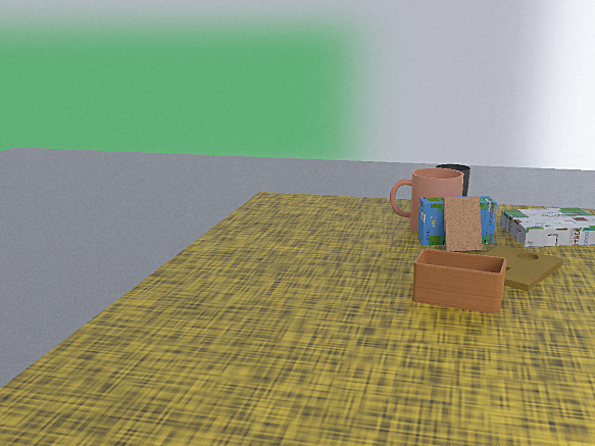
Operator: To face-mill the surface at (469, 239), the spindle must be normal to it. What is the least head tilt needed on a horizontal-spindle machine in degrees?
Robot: 25°.
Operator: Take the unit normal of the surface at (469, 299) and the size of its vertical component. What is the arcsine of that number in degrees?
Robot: 0°.
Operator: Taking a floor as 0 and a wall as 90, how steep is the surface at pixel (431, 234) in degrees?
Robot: 90°.
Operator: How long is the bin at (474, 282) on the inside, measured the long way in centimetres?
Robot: 10 cm.
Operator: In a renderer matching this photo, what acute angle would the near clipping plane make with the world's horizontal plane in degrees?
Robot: 73°.
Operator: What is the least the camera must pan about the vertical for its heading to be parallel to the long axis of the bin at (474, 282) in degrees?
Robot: 66°.
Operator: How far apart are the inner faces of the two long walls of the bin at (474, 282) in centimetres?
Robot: 5 cm.
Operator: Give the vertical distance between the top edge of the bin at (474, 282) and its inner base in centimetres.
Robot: 5 cm.
